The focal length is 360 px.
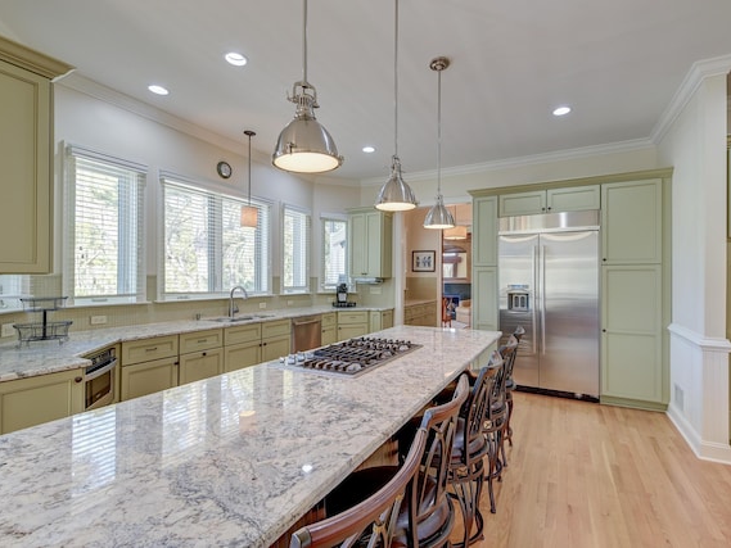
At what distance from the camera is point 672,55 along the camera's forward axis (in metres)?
2.53

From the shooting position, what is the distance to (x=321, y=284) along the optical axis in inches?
226

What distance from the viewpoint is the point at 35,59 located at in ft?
6.63

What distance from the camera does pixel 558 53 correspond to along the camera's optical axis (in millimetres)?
2566

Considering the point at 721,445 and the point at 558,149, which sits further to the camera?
the point at 558,149

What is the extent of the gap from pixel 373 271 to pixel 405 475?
479 cm

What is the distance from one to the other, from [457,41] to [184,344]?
3.28 meters

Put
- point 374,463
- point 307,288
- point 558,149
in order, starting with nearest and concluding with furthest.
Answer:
point 374,463 < point 558,149 < point 307,288

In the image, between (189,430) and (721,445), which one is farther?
(721,445)

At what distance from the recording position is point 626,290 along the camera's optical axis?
3.68 metres

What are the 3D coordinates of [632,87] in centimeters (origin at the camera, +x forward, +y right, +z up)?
(298, 228, 158)

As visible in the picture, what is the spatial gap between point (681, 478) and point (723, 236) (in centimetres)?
176

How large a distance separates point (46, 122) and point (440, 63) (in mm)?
2522

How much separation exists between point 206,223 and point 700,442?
4.94 meters

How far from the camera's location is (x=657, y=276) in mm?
3527

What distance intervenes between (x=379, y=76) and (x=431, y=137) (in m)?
1.40

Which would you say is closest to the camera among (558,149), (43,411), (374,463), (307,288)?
(374,463)

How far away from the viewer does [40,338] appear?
260 cm

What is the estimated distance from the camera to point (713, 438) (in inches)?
102

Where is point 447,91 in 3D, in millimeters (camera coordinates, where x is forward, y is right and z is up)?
(3153, 727, 1600)

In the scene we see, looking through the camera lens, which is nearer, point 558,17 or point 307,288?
point 558,17

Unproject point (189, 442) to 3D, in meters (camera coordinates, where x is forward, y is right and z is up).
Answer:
(1.09, -0.51, -0.49)

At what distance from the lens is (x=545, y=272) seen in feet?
13.2
